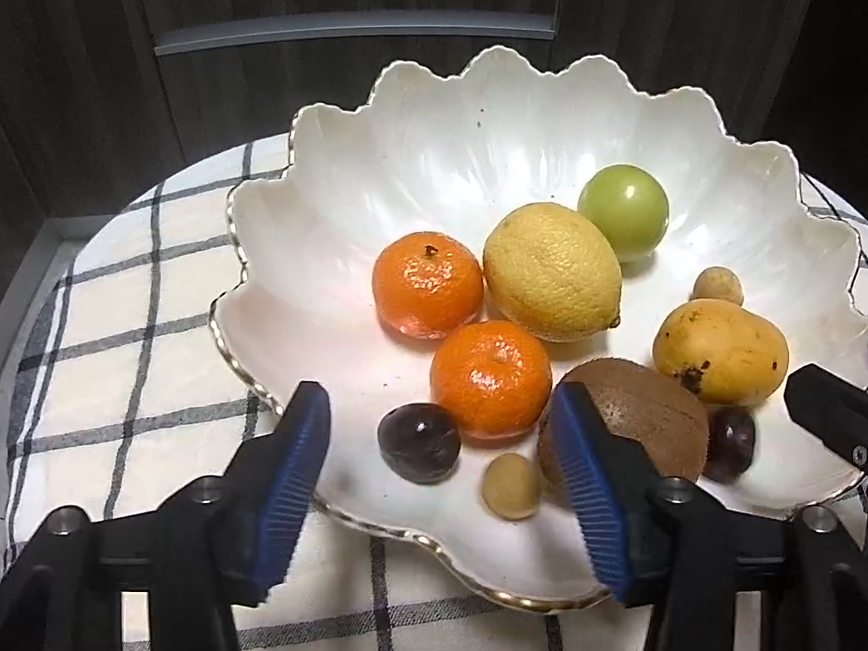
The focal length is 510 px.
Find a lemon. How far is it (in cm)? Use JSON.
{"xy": [552, 270], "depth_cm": 19.5}
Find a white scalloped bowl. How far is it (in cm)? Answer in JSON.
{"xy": [489, 96], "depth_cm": 29.5}
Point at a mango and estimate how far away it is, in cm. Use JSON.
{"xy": [721, 351], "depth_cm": 16.8}
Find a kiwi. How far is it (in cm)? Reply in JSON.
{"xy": [646, 421], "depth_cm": 15.1}
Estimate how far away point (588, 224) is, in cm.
20.8
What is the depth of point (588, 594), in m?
0.11
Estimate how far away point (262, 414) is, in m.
0.21
